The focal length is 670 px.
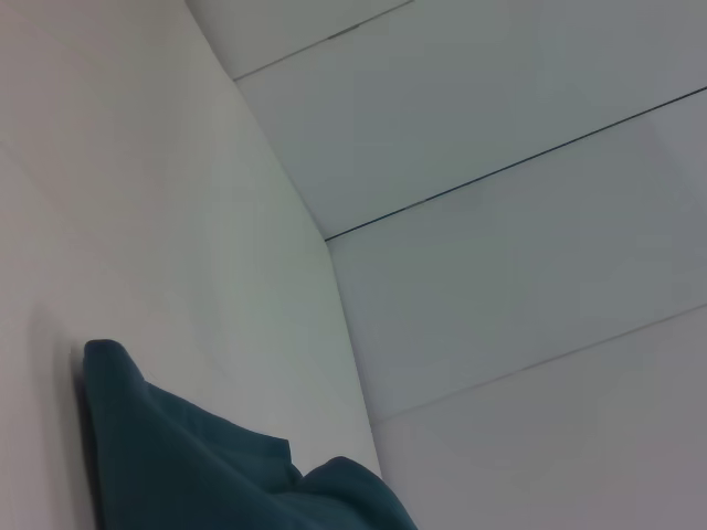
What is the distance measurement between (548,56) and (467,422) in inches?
22.24

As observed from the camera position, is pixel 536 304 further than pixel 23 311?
Yes

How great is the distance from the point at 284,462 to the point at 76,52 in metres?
0.349

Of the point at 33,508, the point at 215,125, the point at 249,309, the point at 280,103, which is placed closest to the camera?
the point at 33,508

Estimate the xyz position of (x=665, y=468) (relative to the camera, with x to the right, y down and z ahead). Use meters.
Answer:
(0.400, 0.250, 0.852)

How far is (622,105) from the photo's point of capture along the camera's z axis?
113.1cm

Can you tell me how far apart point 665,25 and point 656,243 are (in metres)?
0.331

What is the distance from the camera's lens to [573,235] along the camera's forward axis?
109.1 cm

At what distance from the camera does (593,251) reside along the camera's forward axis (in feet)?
3.490

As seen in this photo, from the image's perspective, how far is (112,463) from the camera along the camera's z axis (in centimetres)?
31.0

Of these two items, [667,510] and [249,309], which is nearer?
[249,309]

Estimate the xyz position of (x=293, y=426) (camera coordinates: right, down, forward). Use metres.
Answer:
(-0.050, 0.149, 0.639)

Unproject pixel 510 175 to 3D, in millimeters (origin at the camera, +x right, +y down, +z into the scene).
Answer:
(292, -168, 1194)

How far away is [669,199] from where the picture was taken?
1068mm

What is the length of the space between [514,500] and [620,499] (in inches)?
5.11

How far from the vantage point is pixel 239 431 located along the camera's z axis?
1.610ft

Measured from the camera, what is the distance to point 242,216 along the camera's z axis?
2.450 ft

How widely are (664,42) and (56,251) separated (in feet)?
3.320

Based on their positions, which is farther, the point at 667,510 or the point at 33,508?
the point at 667,510

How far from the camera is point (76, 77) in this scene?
46.2cm

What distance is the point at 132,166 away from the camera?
19.54 inches

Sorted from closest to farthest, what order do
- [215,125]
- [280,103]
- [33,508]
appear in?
[33,508]
[215,125]
[280,103]

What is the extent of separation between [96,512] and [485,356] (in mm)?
792
